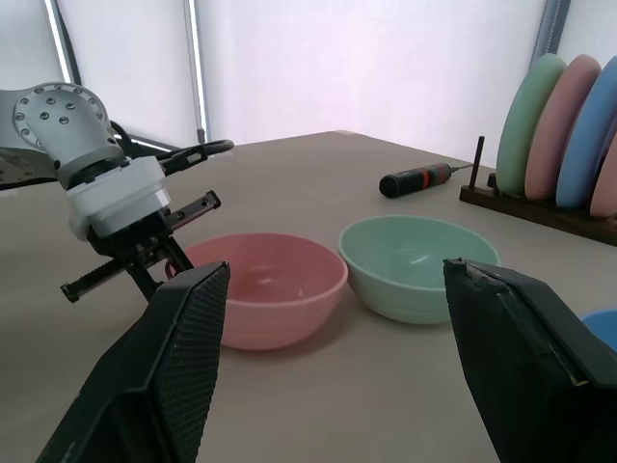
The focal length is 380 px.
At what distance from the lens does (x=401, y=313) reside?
0.29 metres

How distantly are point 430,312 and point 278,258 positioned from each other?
134 mm

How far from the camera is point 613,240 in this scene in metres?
0.43

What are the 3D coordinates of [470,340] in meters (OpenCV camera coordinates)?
(0.037, 0.024, 0.082)

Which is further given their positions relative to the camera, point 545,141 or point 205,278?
point 545,141

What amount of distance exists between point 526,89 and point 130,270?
0.50 metres

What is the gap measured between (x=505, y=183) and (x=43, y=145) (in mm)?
521

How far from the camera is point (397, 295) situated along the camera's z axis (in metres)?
0.28

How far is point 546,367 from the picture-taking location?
59mm

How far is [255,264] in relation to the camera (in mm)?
341

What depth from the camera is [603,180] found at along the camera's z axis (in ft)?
1.40

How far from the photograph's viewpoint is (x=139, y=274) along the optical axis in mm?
263

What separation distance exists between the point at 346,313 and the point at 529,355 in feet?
0.85

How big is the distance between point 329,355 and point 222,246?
0.13m

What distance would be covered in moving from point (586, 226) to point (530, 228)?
0.06 meters

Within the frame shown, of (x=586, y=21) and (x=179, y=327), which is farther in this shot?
(x=586, y=21)

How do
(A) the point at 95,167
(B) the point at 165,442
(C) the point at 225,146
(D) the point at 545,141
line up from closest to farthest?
(B) the point at 165,442 < (A) the point at 95,167 < (C) the point at 225,146 < (D) the point at 545,141

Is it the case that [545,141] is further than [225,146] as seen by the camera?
Yes

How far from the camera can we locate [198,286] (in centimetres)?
7.8

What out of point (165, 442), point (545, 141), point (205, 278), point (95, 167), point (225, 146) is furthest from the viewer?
point (545, 141)

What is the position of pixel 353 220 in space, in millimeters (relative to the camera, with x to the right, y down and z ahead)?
(66, -14, 496)

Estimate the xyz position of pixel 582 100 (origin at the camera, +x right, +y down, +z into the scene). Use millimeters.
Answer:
(325, -151, 437)

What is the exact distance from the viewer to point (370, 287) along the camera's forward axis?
0.29 metres
